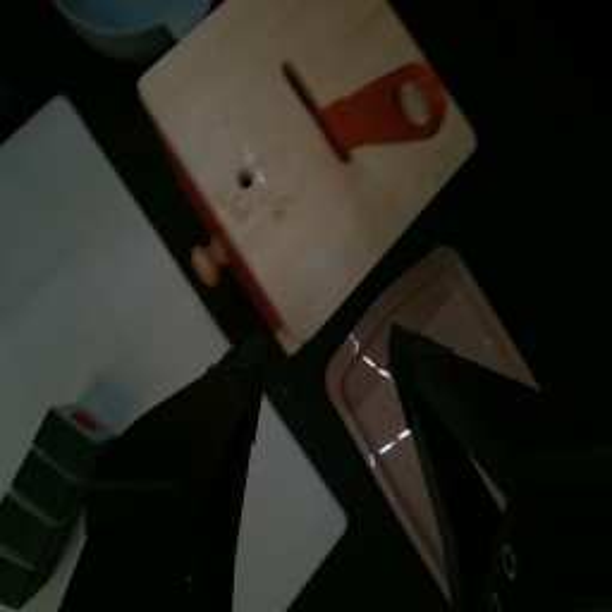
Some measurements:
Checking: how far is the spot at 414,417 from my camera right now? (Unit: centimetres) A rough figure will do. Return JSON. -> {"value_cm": 12}
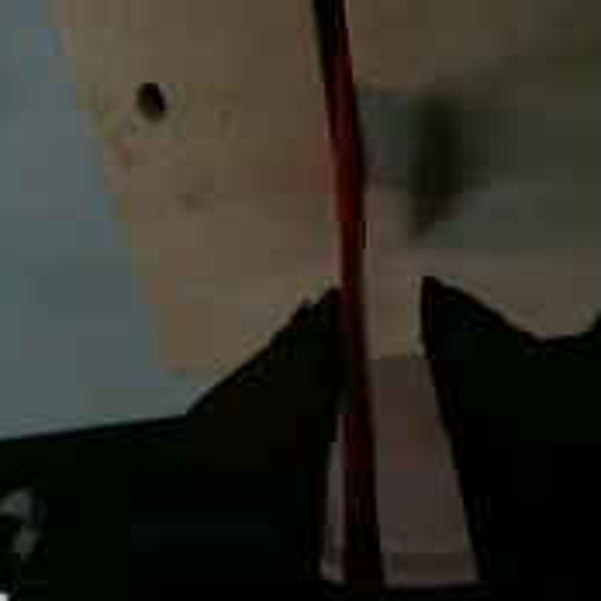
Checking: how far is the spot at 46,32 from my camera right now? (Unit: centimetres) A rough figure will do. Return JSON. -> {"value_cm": 27}
